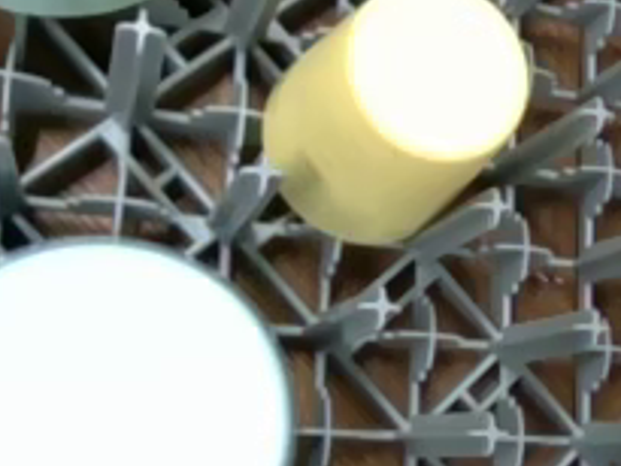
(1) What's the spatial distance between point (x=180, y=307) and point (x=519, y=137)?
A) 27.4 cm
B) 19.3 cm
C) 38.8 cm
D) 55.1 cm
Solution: B
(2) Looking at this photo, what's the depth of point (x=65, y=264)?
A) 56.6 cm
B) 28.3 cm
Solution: B
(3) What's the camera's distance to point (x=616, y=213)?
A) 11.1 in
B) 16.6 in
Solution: B
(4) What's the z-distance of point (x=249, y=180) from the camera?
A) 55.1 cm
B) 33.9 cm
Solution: B
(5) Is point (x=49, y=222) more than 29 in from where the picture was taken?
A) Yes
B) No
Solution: B
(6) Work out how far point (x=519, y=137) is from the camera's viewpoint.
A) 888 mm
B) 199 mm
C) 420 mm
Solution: C
